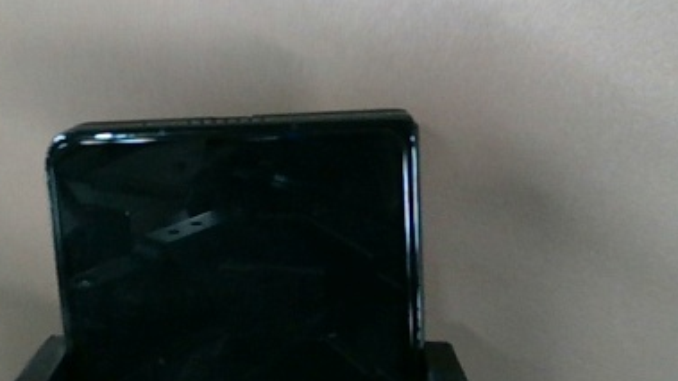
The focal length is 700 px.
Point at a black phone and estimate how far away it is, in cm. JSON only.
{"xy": [238, 253], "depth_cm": 13.0}
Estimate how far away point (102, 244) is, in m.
0.131
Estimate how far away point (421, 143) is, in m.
0.168
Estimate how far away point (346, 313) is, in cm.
13.1
